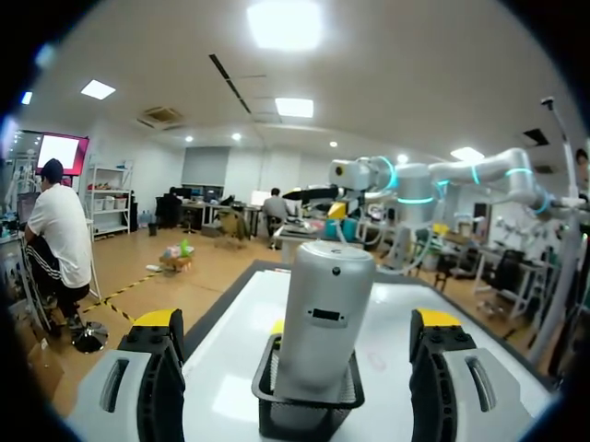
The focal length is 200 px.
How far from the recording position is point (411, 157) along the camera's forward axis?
3.986 meters

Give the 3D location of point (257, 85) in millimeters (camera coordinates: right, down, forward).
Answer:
(-595, -2016, 2169)

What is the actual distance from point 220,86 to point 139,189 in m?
3.411

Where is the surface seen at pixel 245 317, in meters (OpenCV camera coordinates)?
(-0.104, 0.171, 0.337)

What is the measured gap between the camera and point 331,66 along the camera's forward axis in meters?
1.657

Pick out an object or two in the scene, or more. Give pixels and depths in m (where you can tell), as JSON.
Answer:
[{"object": "smooth silver-grey cylinder", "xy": [324, 317], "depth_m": 0.094}, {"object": "mesh", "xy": [309, 413]}]

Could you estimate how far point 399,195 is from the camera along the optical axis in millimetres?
470

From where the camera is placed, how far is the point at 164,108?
246.7cm

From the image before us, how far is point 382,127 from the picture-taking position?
3.045 metres

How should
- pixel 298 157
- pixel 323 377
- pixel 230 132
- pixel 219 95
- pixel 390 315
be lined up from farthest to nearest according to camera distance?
pixel 298 157
pixel 230 132
pixel 219 95
pixel 390 315
pixel 323 377

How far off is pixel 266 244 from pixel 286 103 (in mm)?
2975

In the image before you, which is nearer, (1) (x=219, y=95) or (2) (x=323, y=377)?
(2) (x=323, y=377)

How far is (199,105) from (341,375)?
12.689 ft

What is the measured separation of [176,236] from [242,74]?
3.586m

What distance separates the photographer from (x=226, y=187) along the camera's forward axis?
493.7cm

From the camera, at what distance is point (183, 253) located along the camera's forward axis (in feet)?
7.190

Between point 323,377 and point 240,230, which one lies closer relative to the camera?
point 323,377

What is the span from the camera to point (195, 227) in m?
4.691
